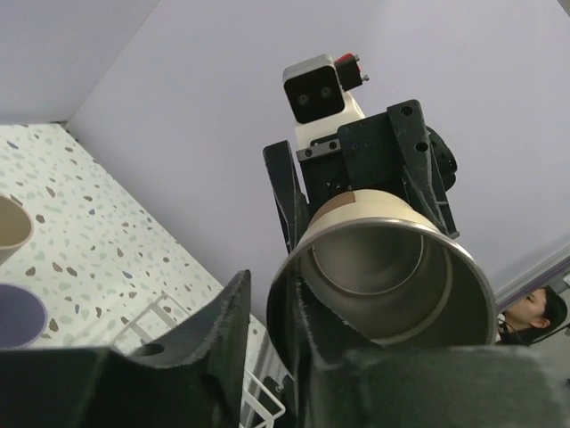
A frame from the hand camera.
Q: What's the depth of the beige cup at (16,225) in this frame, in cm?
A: 41.4
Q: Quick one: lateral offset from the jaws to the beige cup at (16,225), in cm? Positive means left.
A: +32.1
